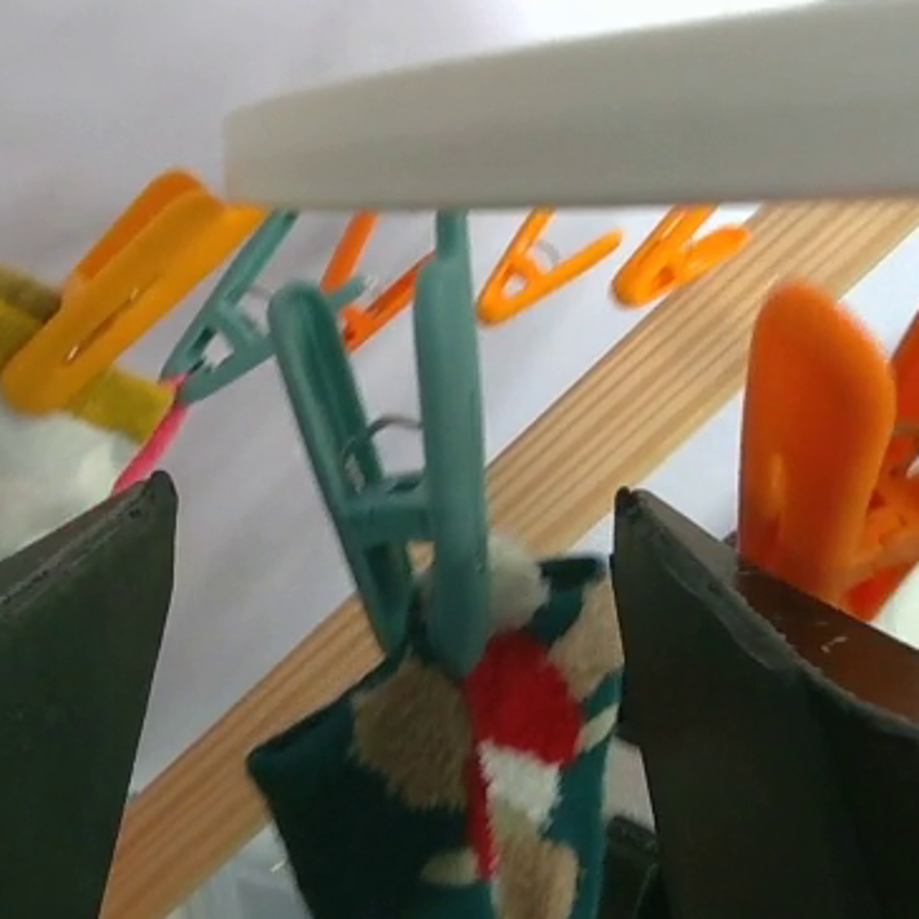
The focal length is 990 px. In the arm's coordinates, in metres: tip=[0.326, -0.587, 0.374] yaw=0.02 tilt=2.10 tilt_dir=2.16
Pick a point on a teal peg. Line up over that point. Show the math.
Teal peg: at (454, 444)
Spot straight below the gripper: (392, 503)
Offset right in the picture: about 0.000 m
Offset up in the picture: about -0.006 m, after correcting for the viewing angle (in raw pixels, the point is above the landing spot)
Picture right, in the arm's axes = (cos(yaw), sin(yaw)) = (cos(0.02), sin(0.02)) = (1.000, 0.020)
Picture up, in the arm's axes = (-sin(yaw), cos(yaw)) = (-0.020, 1.000)
Move = offset right * picture right + offset up * picture up = 0.000 * (1.000, 0.020) + (-0.006) * (-0.020, 1.000) = (0.000, -0.006) m
Goal = tip + move = (0.326, -0.587) + (0.000, -0.006) = (0.326, -0.593) m
Length of the move = sqrt(0.000^2 + (-0.006)^2) = 0.006 m
Lined up to begin with (within 0.02 m)? 0.006 < 0.02, so yes
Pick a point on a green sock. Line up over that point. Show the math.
Green sock: at (474, 809)
Spot straight below the gripper: (392, 503)
Offset right in the picture: about 0.042 m
Offset up in the picture: about -0.002 m
Picture right, in the arm's axes = (cos(yaw), sin(yaw)) = (cos(0.02), sin(0.02)) = (1.000, 0.020)
Picture up, in the arm's axes = (-sin(yaw), cos(yaw)) = (-0.020, 1.000)
Move = offset right * picture right + offset up * picture up = 0.042 * (1.000, 0.020) + (-0.002) * (-0.020, 1.000) = (0.042, -0.001) m
Goal = tip + move = (0.326, -0.587) + (0.042, -0.001) = (0.368, -0.588) m
Length of the move = sqrt(0.042^2 + (-0.001)^2) = 0.042 m
Lined up to begin with (within 0.02 m)? 0.042 >= 0.02, so no
